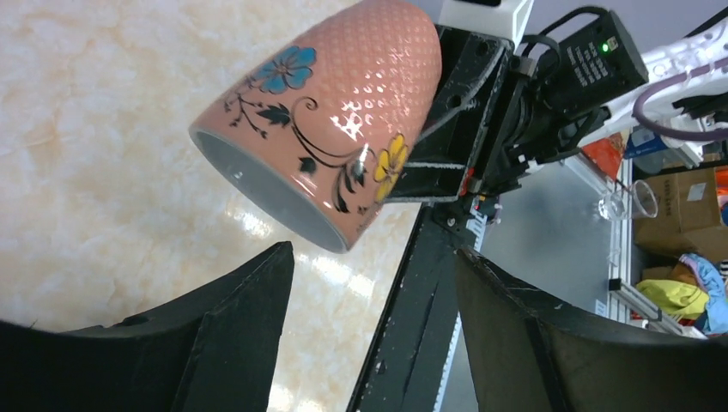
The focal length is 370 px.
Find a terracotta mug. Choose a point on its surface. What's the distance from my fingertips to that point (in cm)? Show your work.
Where the fingertips would meet: pixel (370, 254), depth: about 14.9 cm
Terracotta mug: pixel (304, 135), depth: about 13.4 cm
Forward = object depth - fingertip depth = 13.4 - 14.9 = -1.5 cm
Right of the fingertips: about -2.4 cm
Down from the fingertips: about -4.5 cm
Distance = sqrt(forward^2 + right^2 + down^2) = sqrt((-1.5)^2 + (-2.4)^2 + (-4.5)^2) = 5.3 cm
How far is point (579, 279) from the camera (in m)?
0.793
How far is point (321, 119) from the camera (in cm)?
13.7
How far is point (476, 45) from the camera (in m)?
0.210
